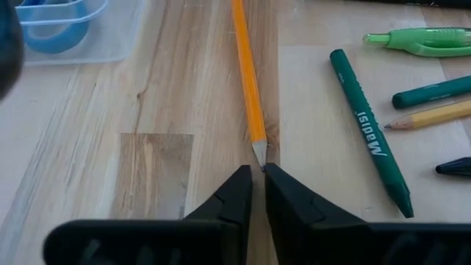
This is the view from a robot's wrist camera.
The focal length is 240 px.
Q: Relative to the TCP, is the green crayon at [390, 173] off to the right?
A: yes
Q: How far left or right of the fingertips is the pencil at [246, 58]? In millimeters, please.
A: Approximately 5 millimetres to the left.
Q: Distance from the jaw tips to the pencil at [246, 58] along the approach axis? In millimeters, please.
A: Approx. 43 millimetres.
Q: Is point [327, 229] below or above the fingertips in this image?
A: Point [327, 229] appears below the fingertips in the image.
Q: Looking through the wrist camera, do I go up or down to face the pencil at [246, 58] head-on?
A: In the picture, up.
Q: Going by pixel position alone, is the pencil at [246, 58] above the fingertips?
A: Yes.
